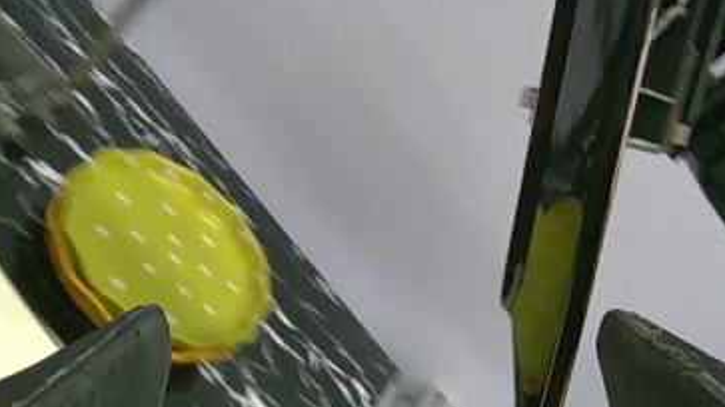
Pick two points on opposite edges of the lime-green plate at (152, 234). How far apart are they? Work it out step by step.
Real size ≈ 19.7 cm
Edges: (64, 190), (271, 303)
Apparent size = √((271 − 64)² + (303 − 190)²) = 236 px
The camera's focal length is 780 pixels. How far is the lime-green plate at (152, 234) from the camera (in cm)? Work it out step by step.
Depth = focal length × real size ÷ apparent size = 780 × 19.7 ÷ 236 = 65.1 cm
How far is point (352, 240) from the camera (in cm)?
90.1
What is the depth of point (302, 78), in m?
0.87
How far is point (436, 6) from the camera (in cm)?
81.4
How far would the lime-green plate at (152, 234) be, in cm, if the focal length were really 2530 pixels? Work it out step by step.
Depth = focal length × real size ÷ apparent size = 2530 × 19.7 ÷ 236 = 211.2 cm
